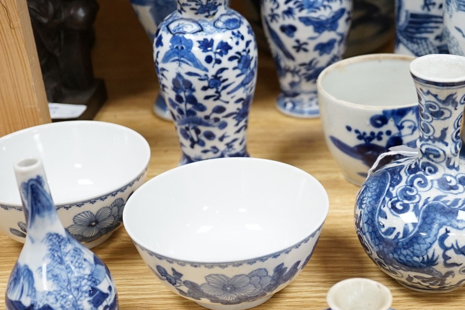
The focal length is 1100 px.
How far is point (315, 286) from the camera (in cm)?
72.8
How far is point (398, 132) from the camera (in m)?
0.775
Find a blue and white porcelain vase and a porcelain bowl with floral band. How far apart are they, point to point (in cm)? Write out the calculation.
Blue and white porcelain vase: pixel (436, 193), depth: about 66.9 cm
Porcelain bowl with floral band: pixel (227, 228), depth: about 75.3 cm
Offset in the image plane: about 13.5 cm
Depth offset = 75.3 - 66.9 = 8.4 cm
Distance = sqrt(offset in the image plane^2 + depth offset^2) = sqrt(13.5^2 + 8.4^2) = 15.9 cm
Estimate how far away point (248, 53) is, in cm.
78.4
